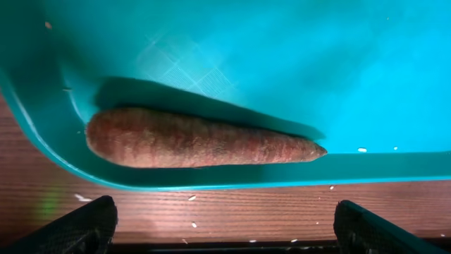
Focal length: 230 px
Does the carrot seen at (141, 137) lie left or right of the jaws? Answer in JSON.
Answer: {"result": "left"}
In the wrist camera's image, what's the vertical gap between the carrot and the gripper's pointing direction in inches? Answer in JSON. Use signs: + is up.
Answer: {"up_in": 1.0}
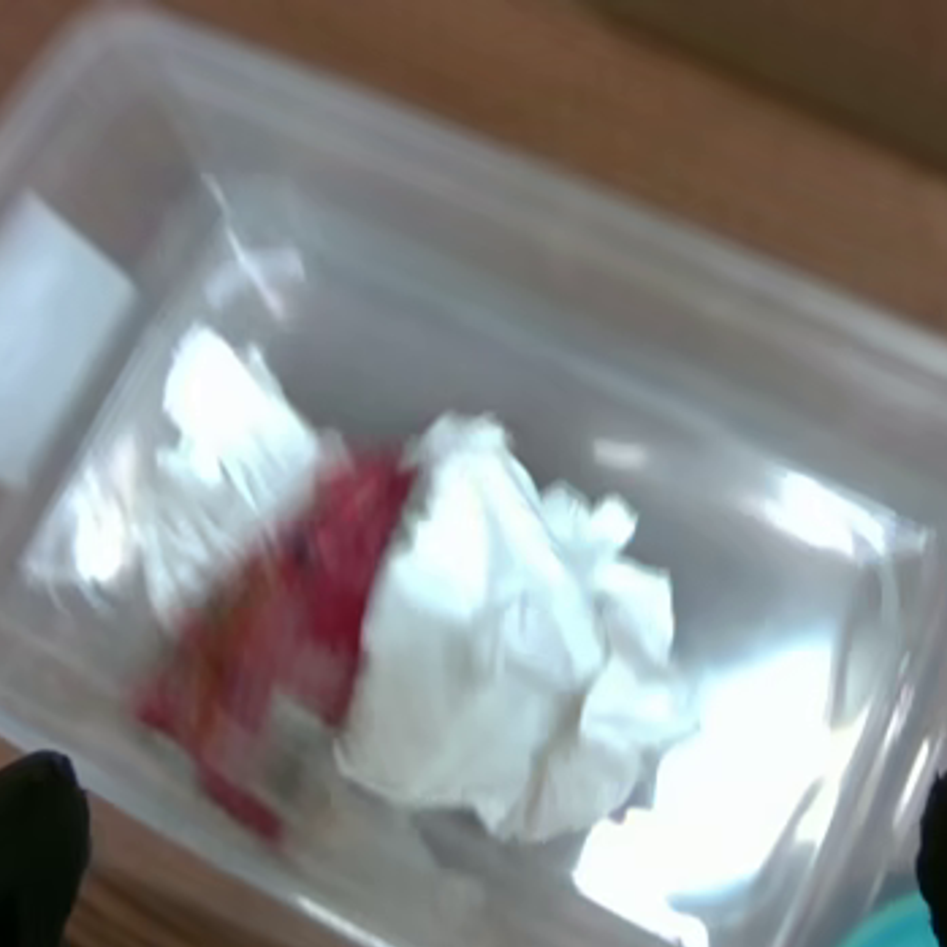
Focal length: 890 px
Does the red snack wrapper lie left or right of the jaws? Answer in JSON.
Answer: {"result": "left"}
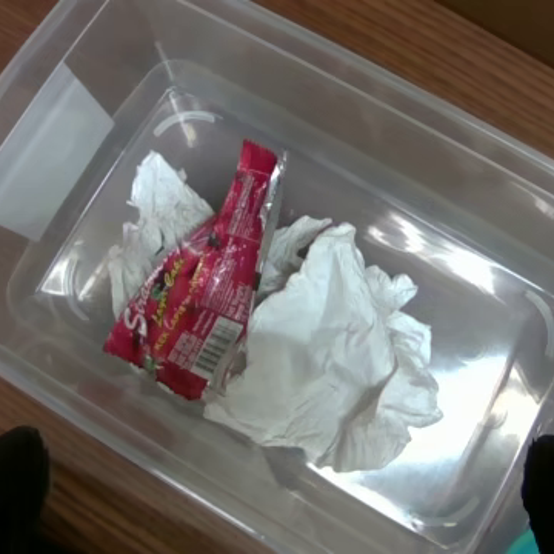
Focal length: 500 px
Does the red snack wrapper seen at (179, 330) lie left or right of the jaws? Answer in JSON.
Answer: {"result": "left"}
